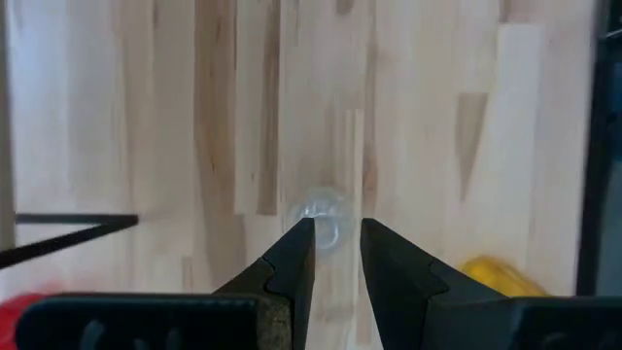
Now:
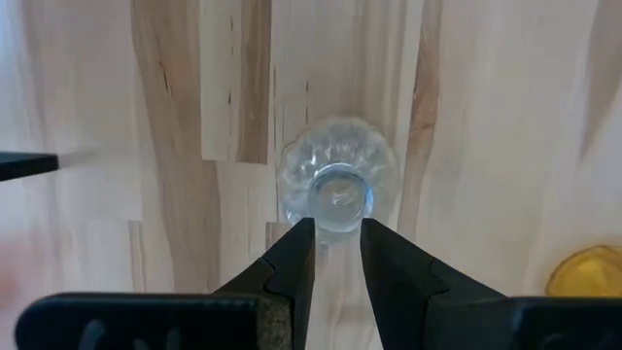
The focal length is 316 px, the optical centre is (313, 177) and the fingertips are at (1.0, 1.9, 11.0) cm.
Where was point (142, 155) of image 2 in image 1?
[195, 211]
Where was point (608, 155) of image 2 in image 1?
[477, 198]
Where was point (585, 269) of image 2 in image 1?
[474, 271]
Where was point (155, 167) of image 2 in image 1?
[203, 219]
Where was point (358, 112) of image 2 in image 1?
[330, 182]
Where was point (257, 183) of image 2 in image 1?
[269, 228]
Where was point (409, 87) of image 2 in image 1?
[359, 166]
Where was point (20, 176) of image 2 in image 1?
[112, 231]
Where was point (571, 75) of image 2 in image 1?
[449, 154]
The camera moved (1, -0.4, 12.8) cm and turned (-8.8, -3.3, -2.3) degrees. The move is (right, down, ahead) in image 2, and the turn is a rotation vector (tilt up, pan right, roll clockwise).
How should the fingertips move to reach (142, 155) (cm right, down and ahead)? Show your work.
Same point in image 1: (195, 211)
Lens distortion: small
Without the rotation = (195, 211) rotated by (8.8, 3.3, 2.3) degrees = (215, 158)
Parallax in x = 215 − 142 = 73 px
Pixels from centre = 215 − 313 = -98 px
Depth = (focal length × move right − pixels from centre × move ahead) ÷ parallax = (316 × 1 − (-98) × 12.8) ÷ 73 = (316 − (-1254.4)) ÷ 73 = 1570.4 ÷ 73 = 21.5 cm
Right of the camera = (x − centre x) × depth ÷ focal length = (142 − 313) × 21.5 ÷ 316 = -11.6 cm
Down from the camera = (y − centre y) × depth ÷ focal length = (155 − 177) × 21.5 ÷ 316 = -1.5 cm
Offset = (right, down, depth) − fingertips = (-11.6, -1.5, 21.5) − (1.0, 1.9, 11.0) = (-12.6, -3.4, 10.5) cm
Would the fingertips close on that exact spot? no
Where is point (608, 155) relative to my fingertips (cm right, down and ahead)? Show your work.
Same point in image 1: (477, 198)
Lens distortion: small
Without the rotation = (477, 198) rotated by (8.8, 3.3, 2.3) degrees = (501, 156)
Parallax in x = 501 − 608 = -107 px
Pixels from centre = 501 − 313 = 188 px
Depth = (focal length × move right − pixels from centre × move ahead) ÷ parallax = (316 × 1 − 188 × 12.8) ÷ (-107) = (316 − 2406.4) ÷ (-107) = -2090.4 ÷ (-107) = 19.5 cm
Right of the camera ≈ 18.5 cm
Down from the camera ≈ -1.4 cm
Offset = (right, down, depth) − fingertips = (18.5, -1.4, 19.5) − (1.0, 1.9, 11.0) = (17.5, -3.3, 8.5) cm
Would the fingertips close on that exact spot? no
